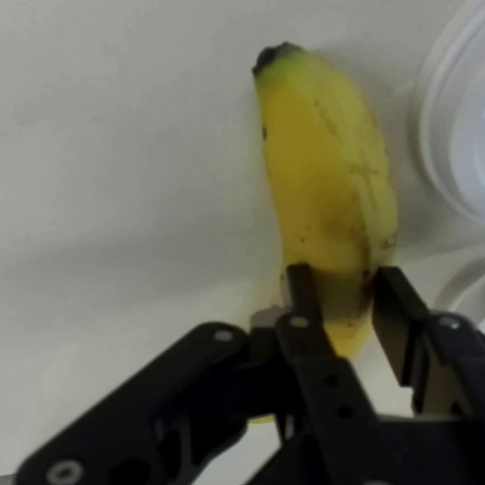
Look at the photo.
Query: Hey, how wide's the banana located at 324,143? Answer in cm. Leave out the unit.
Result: 3.6
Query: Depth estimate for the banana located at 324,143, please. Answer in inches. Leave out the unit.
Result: 5.7
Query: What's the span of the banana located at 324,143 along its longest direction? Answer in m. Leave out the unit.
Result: 0.099
